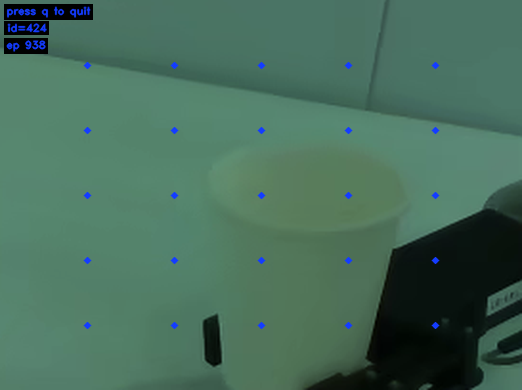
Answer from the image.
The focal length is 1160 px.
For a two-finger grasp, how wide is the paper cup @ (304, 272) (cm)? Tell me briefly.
6.2 centimeters
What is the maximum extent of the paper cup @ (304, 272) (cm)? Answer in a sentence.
I'd guess 8.7 centimeters.
